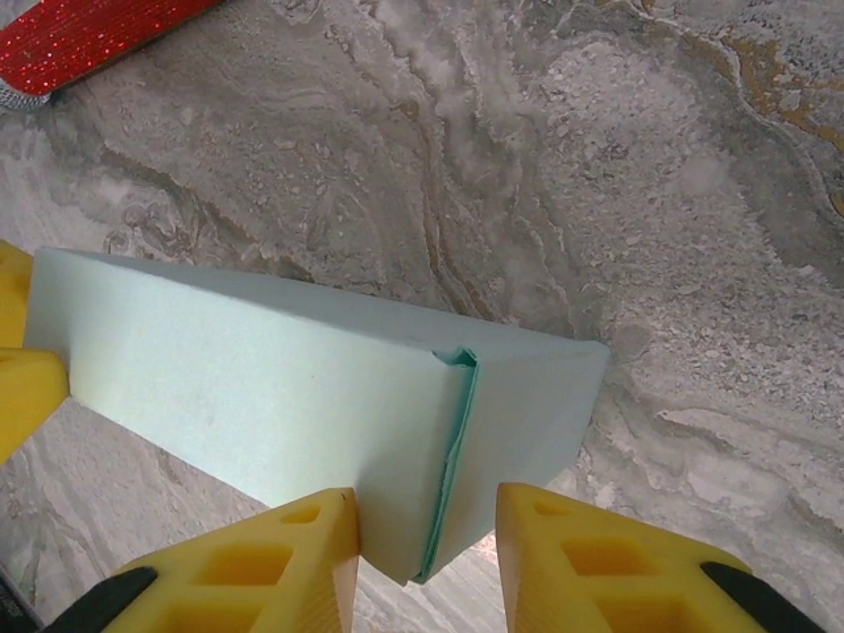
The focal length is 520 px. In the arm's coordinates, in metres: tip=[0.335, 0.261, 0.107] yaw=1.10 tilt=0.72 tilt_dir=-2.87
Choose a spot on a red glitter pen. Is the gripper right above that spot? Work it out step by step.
Red glitter pen: pixel (60, 40)
Where the gripper would land: (429, 512)
Offset right in the picture ≈ -0.272 m
Offset up in the picture ≈ 0.213 m
Picture right, in the arm's axes = (cos(yaw), sin(yaw)) = (cos(1.10), sin(1.10)) = (0.454, 0.891)
Picture up, in the arm's axes = (-sin(yaw), cos(yaw)) = (-0.891, 0.454)
Move = offset right · picture right + offset up · picture up = -0.272 · (0.454, 0.891) + 0.213 · (-0.891, 0.454) = (-0.313, -0.146) m
Target = tip + move = (0.335, 0.261) + (-0.313, -0.146) = (0.022, 0.115) m
Distance to move = √((-0.313)² + (-0.146)²) = 0.345 m
Lined up (within 0.02 m)? 0.345 ≥ 0.02, so no
